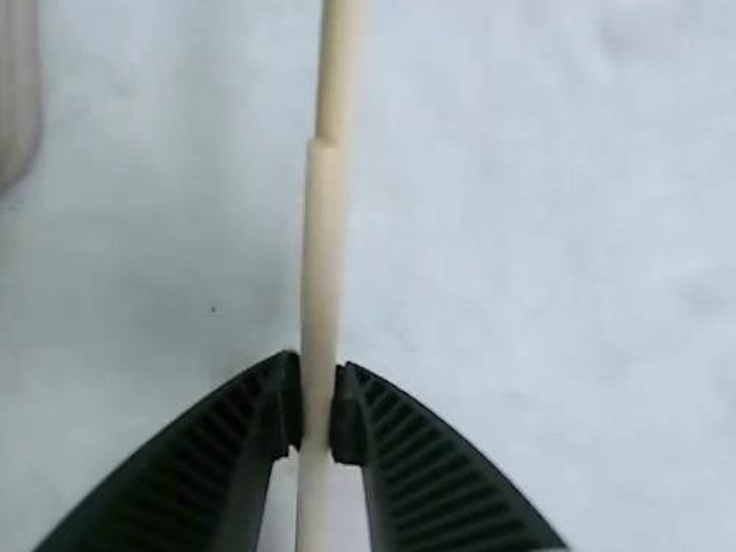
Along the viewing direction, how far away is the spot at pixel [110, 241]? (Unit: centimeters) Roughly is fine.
I'd say 14cm.
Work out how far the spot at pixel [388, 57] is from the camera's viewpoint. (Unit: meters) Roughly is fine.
Looks like 0.12m.
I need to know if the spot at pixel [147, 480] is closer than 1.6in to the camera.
No
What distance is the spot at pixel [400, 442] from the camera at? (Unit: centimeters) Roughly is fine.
11cm, roughly.
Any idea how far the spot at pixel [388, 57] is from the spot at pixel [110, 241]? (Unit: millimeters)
It comes to 68mm.
